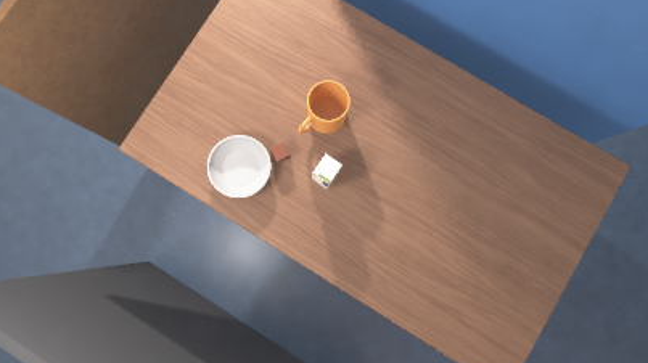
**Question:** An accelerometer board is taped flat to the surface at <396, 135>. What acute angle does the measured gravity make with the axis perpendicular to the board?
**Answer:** 0°

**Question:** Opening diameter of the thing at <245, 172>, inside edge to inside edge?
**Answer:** 126 millimeters

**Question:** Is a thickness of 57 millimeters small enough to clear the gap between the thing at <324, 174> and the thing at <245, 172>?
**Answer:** Yes

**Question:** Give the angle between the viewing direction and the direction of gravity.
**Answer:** 8°

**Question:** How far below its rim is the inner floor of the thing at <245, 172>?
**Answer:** 29 millimeters

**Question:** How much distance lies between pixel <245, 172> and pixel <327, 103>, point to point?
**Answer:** 236 millimeters

